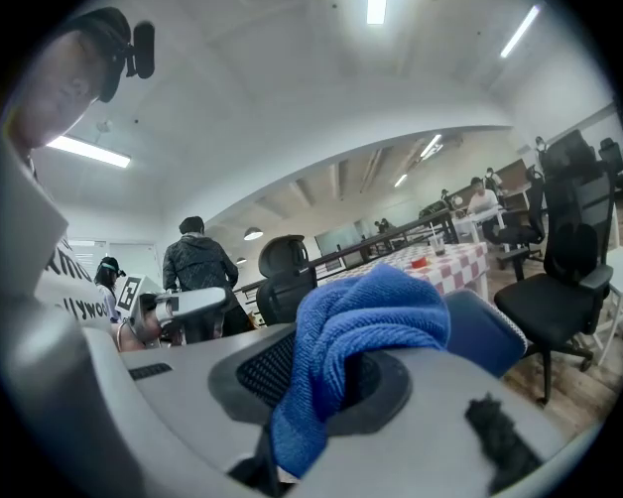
The vector from the point at x=295, y=353 to the cloth seen at x=364, y=321 has a length of 5.1 cm.
The picture puts the cloth seen at x=364, y=321 at a depth of 8.1 cm.
The estimated depth of the point at x=253, y=126 from the camera is 188.9 cm.
